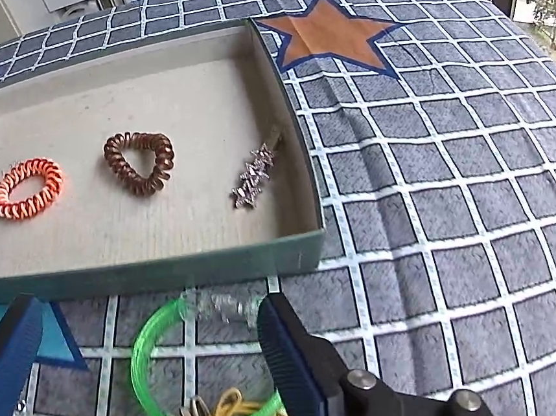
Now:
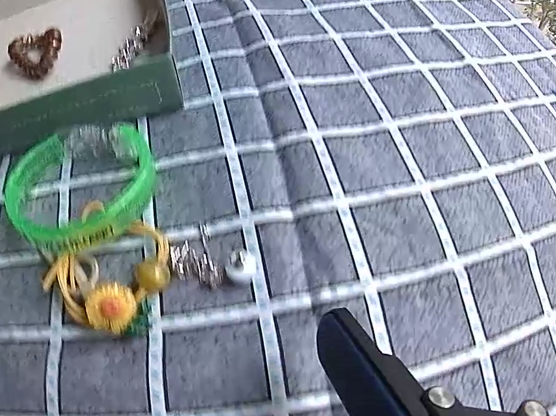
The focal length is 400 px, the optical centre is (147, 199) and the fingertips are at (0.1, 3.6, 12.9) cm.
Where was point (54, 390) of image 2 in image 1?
out of view
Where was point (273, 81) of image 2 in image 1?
[407, 245]
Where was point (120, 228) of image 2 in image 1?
out of view
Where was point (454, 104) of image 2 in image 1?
out of view
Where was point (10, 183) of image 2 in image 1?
[135, 355]
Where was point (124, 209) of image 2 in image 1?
[269, 415]
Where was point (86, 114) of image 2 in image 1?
[217, 274]
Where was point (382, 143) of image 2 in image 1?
[498, 323]
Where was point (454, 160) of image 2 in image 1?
[551, 339]
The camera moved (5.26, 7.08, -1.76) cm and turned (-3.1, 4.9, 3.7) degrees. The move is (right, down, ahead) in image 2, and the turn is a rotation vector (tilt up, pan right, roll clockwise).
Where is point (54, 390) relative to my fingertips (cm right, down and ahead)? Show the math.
In image 1: out of view, so can't triangulate
Depth by eye ≈ 14.5 cm
Right of the camera ≈ -3.8 cm
Down from the camera ≈ 7.7 cm
From the fingertips = (right, down, depth) - fingertips = (-3.8, 7.7, 14.5) - (0.1, 3.6, 12.9) = (-3.9, 4.1, 1.6) cm
Would the fingertips close on that exact spot? no
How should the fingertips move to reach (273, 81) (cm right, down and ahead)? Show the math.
In image 1: (407, 245)
Lens distortion: too large to triangulate
Depth by eye ≈ 20.7 cm
Right of the camera ≈ 7.0 cm
Down from the camera ≈ -6.6 cm
From the fingertips = (right, down, depth) - fingertips = (7.0, -6.6, 20.7) - (0.1, 3.6, 12.9) = (6.9, -10.2, 7.8) cm
Would the fingertips close on that exact spot? no
